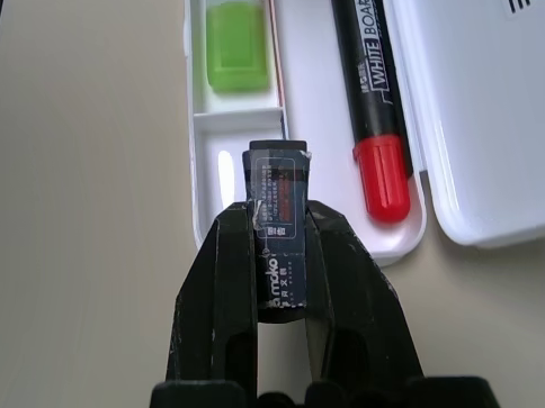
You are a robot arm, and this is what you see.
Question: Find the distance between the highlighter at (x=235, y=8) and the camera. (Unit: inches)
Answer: 7.3 in

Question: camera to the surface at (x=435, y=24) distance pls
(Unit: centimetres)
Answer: 16.8 cm

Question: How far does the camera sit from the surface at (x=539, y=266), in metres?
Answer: 0.176 m

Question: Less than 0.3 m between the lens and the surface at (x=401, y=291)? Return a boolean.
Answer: True

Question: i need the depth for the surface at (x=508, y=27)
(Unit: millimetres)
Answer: 137 mm

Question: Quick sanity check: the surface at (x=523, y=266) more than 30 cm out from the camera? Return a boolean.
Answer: False

